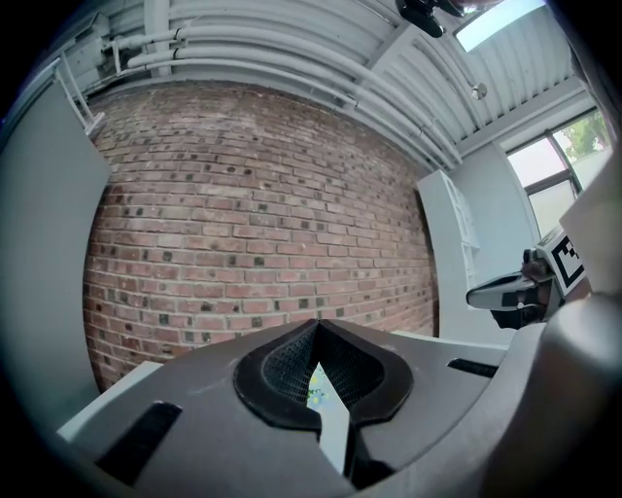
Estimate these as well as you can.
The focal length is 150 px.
Seen from the camera, the spot at (278, 222) lies at a depth of 0.624 m.
As far as I can tell, the spot at (408, 290) is 0.893 m from the camera.
The z-distance from the camera to the spot at (312, 151) is 0.793 m.
From the lens, the spot at (206, 193) is about 0.517 m away.
The spot at (369, 319) and the spot at (278, 222) sit about 0.677 m from each other.
